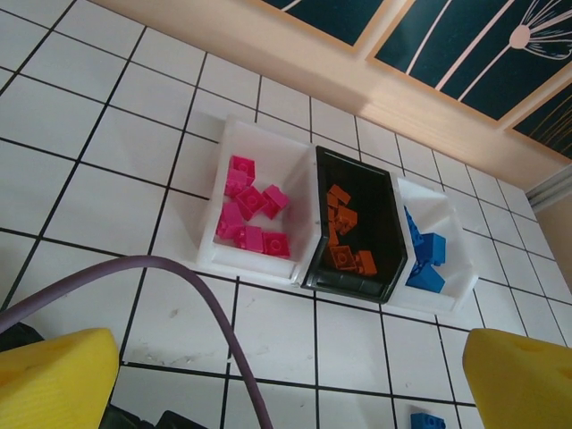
The actual distance between the sorted trays near 207,243 and the white tabletop near 107,161 is close to 0.166 meters.
In camera coordinates, the sorted trays near 207,243 has a depth of 0.352 meters.
Checking the black tray near 377,192 against the surface at 326,287, the farther from the camera turns out to be the black tray near 377,192.
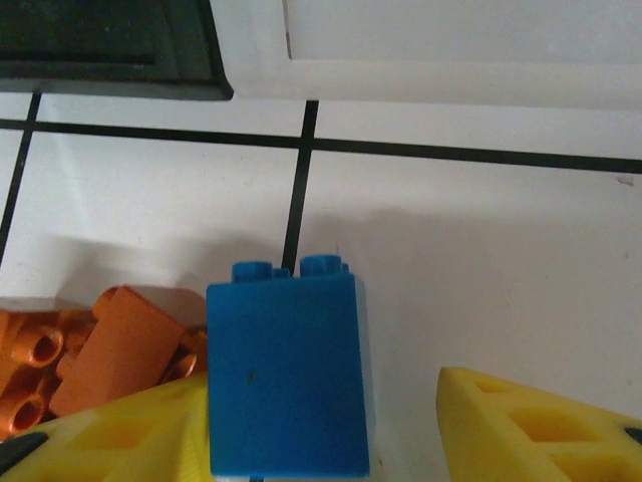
The actual distance between the upright blue lego near 286,372 and the surface at 596,388 is close to 0.077 meters.
In camera coordinates, the surface at 282,126 has a depth of 0.120 meters.
Checking the upright blue lego near 286,372 against the surface at 15,152, the farther from the camera turns out to be the surface at 15,152.
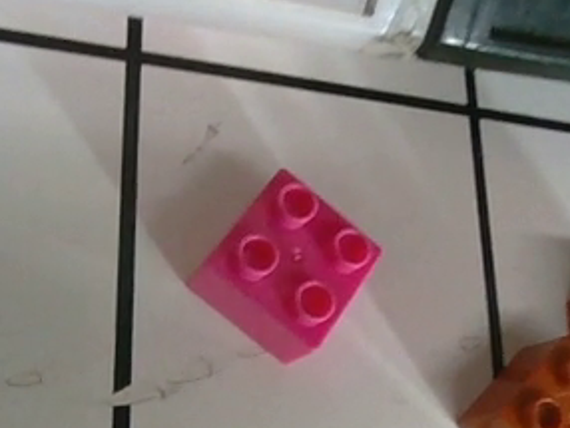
The actual distance between the surface at 260,235 and the pink brick near 285,263 is close to 0.009 meters.
In camera coordinates, the surface at 425,273 has a depth of 0.211 meters.
Checking the pink brick near 285,263 against the surface at 371,70, the farther from the camera turns out to be the surface at 371,70.
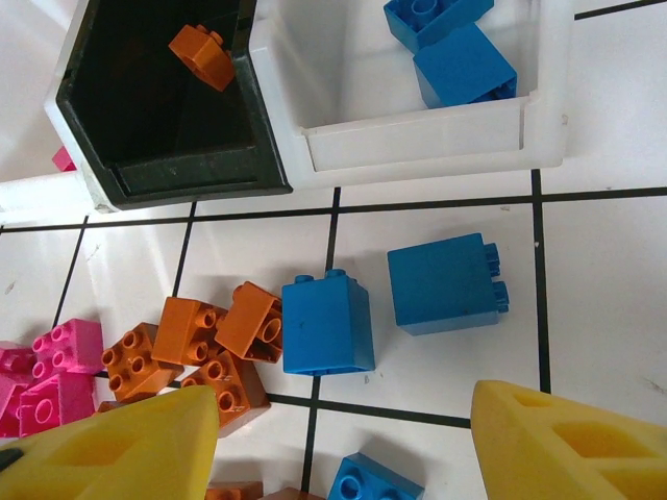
The actual distance between the orange brick near 203,57 and the surface at 405,189 is close to 0.158 meters.
In camera coordinates, the orange brick near 203,57 has a depth of 0.260 meters.
Checking the surface at 46,295 against the surface at 224,371, the farther from the camera turns out to be the surface at 46,295.
